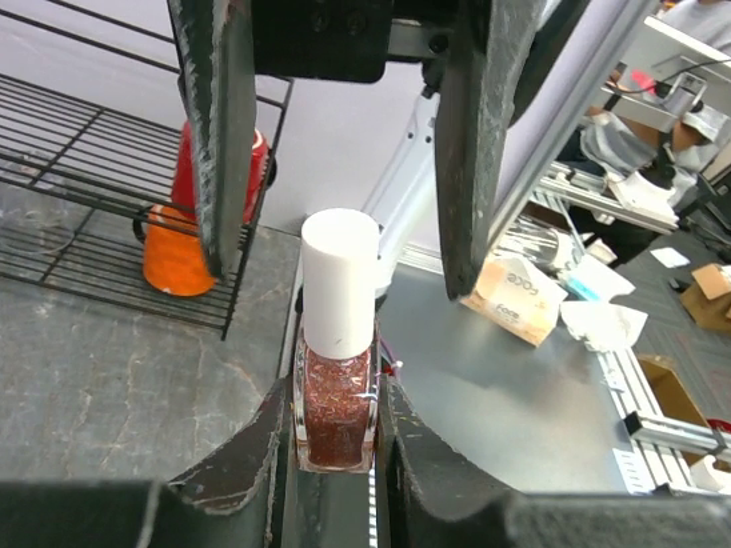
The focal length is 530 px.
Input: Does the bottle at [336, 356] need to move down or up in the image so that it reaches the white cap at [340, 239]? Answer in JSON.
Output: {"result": "up"}
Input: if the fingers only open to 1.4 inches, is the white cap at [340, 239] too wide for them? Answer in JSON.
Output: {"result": false}
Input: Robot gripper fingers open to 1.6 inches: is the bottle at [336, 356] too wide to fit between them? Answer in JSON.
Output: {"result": false}
